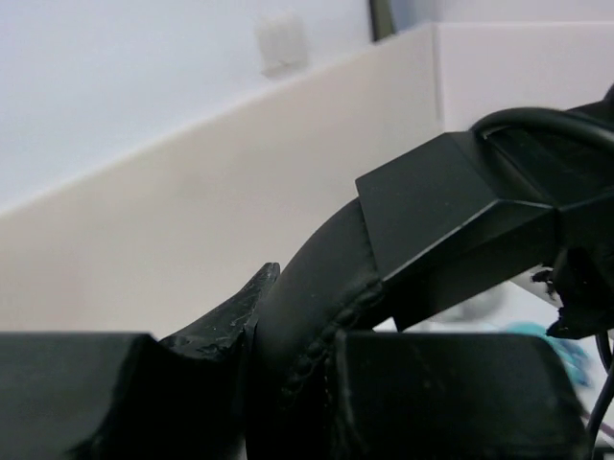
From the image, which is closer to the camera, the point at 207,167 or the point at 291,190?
the point at 207,167

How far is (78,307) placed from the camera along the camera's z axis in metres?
0.669

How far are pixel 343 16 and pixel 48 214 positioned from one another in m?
0.659

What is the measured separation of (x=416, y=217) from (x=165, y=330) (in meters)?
0.803

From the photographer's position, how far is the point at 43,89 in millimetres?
592

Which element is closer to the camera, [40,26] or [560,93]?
[40,26]

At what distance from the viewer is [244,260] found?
0.793m

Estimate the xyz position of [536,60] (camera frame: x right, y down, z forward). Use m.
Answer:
(0.382, -0.287, 0.620)

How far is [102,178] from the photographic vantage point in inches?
23.62

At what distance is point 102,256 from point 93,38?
355 millimetres

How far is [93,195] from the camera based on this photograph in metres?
0.603

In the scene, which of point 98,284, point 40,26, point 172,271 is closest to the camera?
point 40,26

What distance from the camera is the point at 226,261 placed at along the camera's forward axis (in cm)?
77.2

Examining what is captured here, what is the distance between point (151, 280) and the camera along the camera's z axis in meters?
0.712

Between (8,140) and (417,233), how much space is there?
2.454 ft

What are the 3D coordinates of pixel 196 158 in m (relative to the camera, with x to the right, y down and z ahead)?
(-0.192, -0.130, 0.653)

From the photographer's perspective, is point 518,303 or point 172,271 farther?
point 518,303

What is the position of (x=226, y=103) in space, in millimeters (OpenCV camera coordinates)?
(-156, -252, 731)

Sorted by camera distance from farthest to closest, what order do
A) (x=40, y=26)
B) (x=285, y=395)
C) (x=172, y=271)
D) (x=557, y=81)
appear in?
(x=172, y=271) → (x=557, y=81) → (x=40, y=26) → (x=285, y=395)

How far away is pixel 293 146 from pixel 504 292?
58.7 cm

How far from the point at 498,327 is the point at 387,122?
497mm

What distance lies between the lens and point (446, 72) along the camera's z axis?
795 mm

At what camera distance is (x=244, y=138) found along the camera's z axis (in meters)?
0.678
